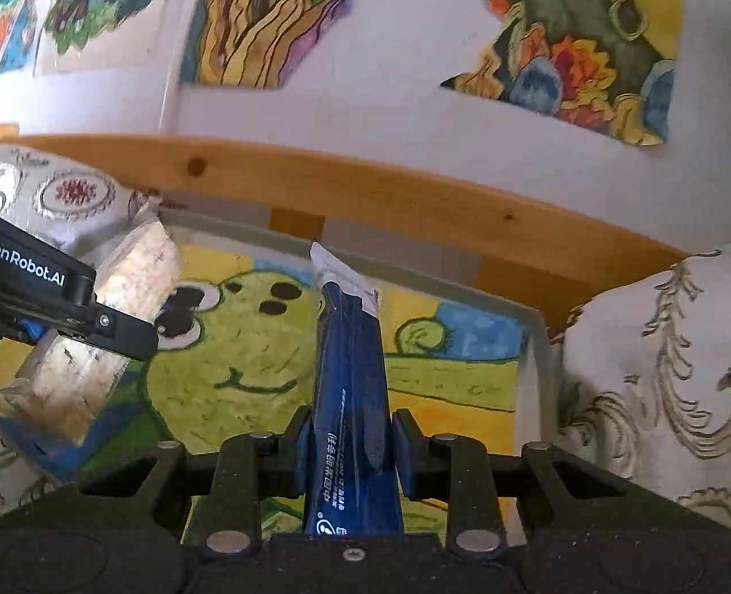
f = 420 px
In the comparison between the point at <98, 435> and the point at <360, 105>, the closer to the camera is the point at <98, 435>.
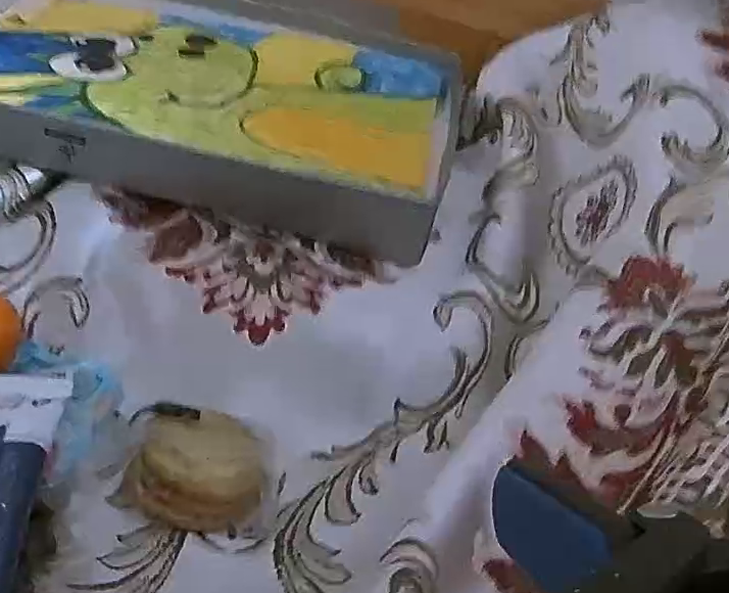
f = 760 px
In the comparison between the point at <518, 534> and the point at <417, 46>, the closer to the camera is the point at <518, 534>.
